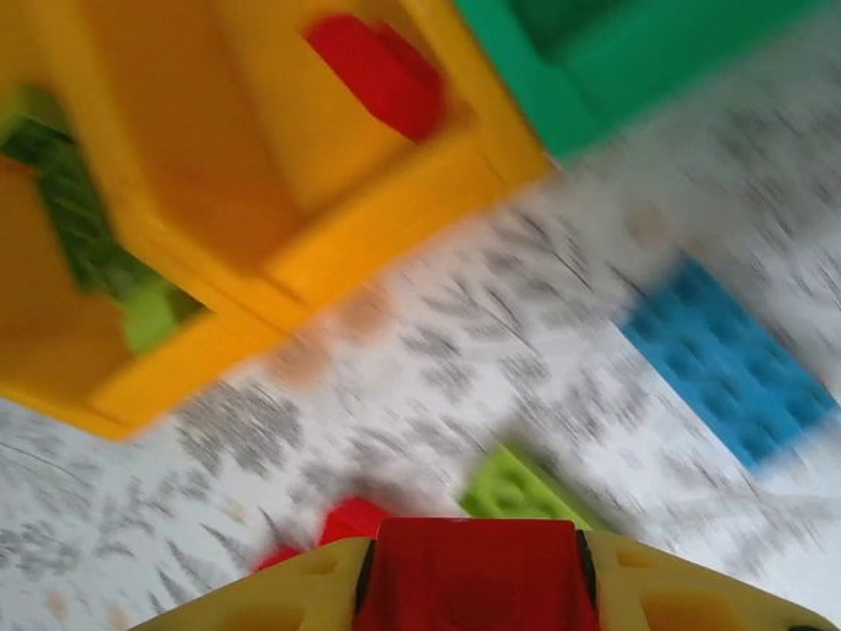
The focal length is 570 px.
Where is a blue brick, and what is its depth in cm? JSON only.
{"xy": [709, 348], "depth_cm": 17.1}
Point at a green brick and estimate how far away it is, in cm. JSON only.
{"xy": [512, 487], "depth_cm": 21.2}
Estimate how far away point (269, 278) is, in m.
0.206
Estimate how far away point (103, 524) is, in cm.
32.7
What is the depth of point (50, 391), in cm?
24.6
